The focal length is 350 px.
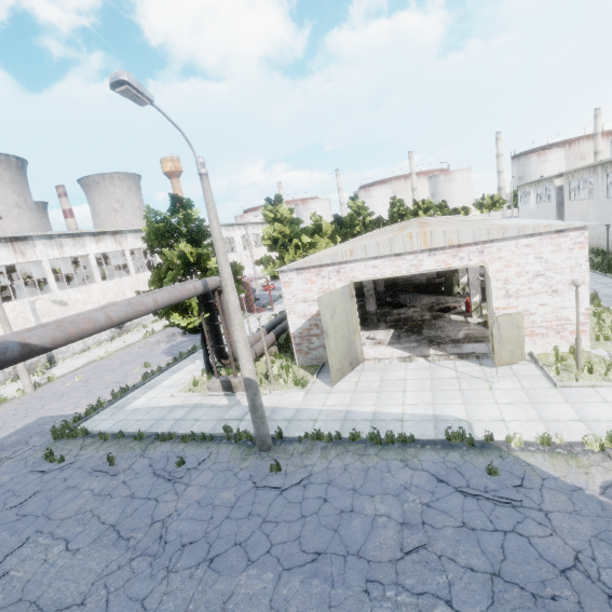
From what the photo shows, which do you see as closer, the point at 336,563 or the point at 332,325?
the point at 336,563

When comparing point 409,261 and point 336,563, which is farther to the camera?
point 409,261

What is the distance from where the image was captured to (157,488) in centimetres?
1033

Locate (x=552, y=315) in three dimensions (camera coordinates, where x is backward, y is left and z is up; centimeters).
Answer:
(-1369, -990, -39)

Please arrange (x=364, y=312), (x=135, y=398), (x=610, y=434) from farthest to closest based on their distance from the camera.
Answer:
(x=364, y=312), (x=135, y=398), (x=610, y=434)

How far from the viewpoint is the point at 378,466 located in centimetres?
944

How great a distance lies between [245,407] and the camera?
14252 millimetres

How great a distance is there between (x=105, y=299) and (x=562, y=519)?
114 feet

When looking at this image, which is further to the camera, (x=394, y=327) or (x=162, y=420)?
(x=394, y=327)

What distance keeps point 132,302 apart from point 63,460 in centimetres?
696

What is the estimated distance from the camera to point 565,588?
18.8ft

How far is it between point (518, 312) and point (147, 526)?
1393 cm

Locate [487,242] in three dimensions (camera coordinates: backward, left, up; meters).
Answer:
(-13.74, -7.31, 2.57)

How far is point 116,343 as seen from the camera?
3073 cm

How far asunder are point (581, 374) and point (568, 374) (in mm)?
372

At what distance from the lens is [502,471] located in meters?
8.39

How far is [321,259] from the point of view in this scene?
15746 mm

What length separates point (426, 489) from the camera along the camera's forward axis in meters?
8.36

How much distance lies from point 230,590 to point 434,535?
4232 mm

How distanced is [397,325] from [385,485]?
13178 millimetres

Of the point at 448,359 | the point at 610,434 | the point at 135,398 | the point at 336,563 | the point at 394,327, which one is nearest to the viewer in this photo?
the point at 336,563

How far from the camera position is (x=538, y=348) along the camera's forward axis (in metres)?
14.1

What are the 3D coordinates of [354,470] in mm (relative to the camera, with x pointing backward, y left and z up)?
(-9494, -1340, -4504)
